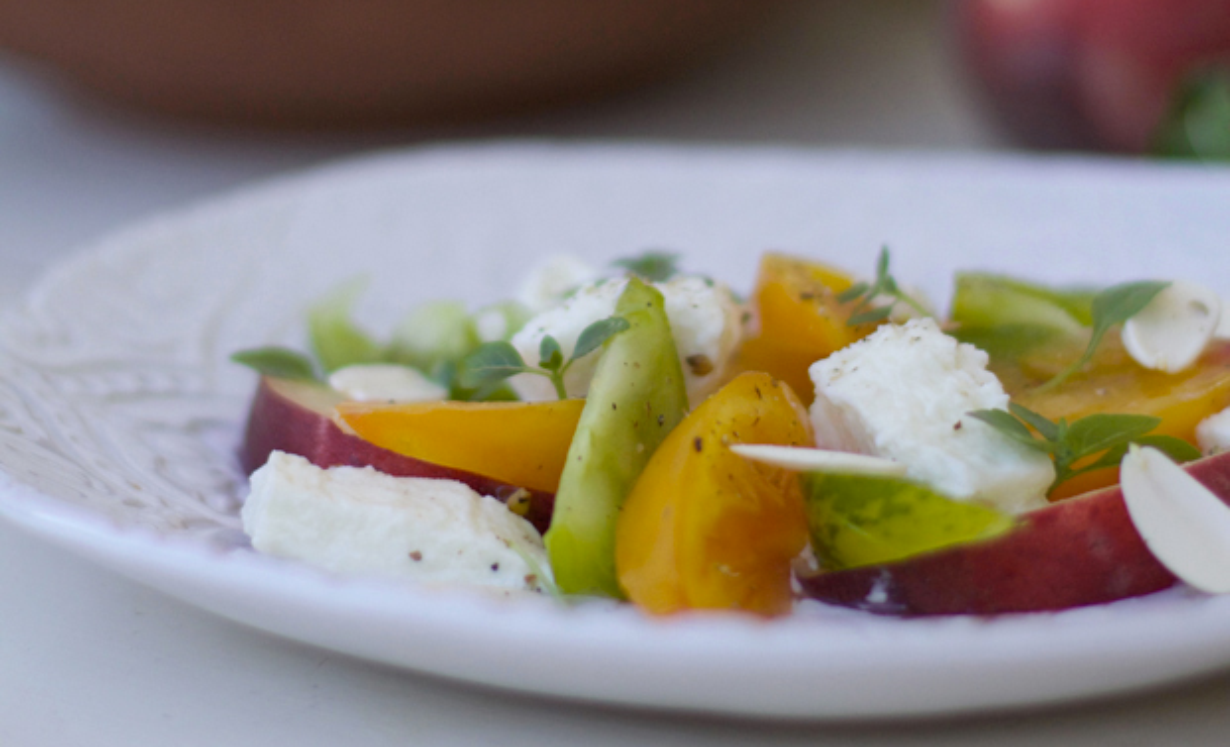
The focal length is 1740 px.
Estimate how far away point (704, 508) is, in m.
0.235
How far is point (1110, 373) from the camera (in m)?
0.274
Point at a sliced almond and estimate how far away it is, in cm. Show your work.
Pixel: (819, 460)
Endpoints: (731, 450), (904, 470)
Apparent size = sqrt((904 - 731)^2 + (470 - 450)^2) = 174 px
Real size ≈ 2.4 cm
Depth = focal length * real size / apparent size = 1740 * 2.4 / 174 = 24.0 cm
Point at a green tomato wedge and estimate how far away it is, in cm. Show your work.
Pixel: (616, 440)
Endpoints: (569, 591), (660, 294)
Apparent size = sqrt((660 - 569)^2 + (591 - 294)^2) = 311 px
Real size ≈ 4.5 cm
Depth = focal length * real size / apparent size = 1740 * 4.5 / 311 = 25.2 cm
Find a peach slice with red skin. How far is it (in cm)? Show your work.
Pixel: (335, 448)
Endpoints: (252, 413), (549, 512)
Apparent size = sqrt((549 - 252)^2 + (512 - 413)^2) = 313 px
Real size ≈ 5.1 cm
Depth = focal length * real size / apparent size = 1740 * 5.1 / 313 = 28.4 cm
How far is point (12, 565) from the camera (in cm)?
27.6
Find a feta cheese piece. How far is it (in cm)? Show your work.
Pixel: (389, 528)
Endpoints: (250, 500), (543, 555)
Apparent size = sqrt((543 - 250)^2 + (555 - 500)^2) = 298 px
Real size ≈ 4.2 cm
Depth = focal length * real size / apparent size = 1740 * 4.2 / 298 = 24.5 cm
